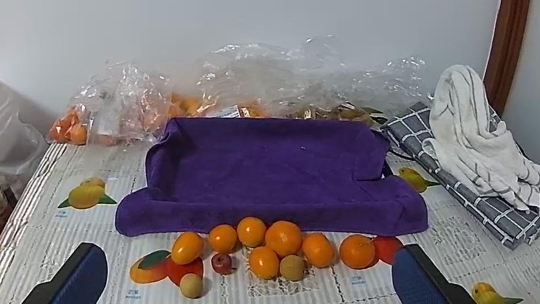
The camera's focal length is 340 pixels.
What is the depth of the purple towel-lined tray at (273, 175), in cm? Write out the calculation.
Real span ~ 34.6 cm
Edges: (145, 177), (398, 177)
Apparent span = 398 - 145 = 253 px
Distance from the camera = focal length * real span / apparent span = 340 * 34.6 / 253 = 46.5 cm
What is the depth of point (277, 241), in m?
0.363
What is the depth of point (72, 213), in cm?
41.2
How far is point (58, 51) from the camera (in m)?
0.602
